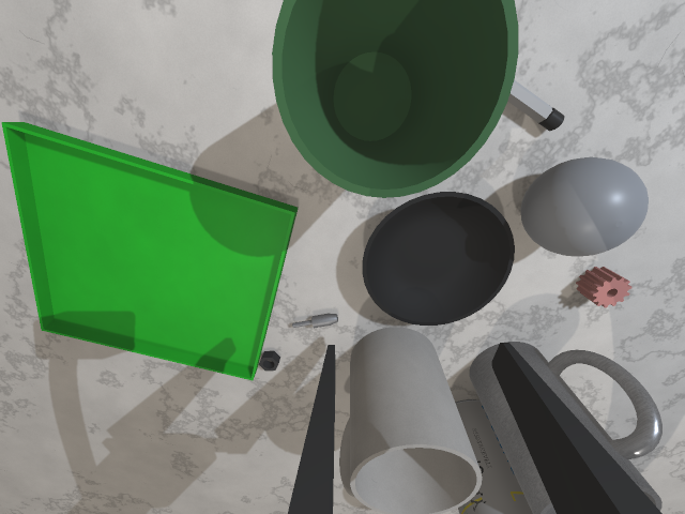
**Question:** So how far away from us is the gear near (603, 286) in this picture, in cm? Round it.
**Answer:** 20 centimetres

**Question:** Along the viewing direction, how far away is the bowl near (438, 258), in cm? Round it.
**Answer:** 21 centimetres

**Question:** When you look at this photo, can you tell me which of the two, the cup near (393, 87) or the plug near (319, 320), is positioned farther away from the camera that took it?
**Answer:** the plug

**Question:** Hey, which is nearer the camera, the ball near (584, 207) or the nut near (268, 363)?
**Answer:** the ball

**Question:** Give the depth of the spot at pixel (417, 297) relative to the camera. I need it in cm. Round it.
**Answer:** 22 centimetres

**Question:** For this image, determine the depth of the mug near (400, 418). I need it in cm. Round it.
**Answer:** 17 centimetres

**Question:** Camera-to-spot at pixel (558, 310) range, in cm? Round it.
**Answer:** 23 centimetres

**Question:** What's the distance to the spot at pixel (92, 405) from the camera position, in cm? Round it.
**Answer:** 30 centimetres

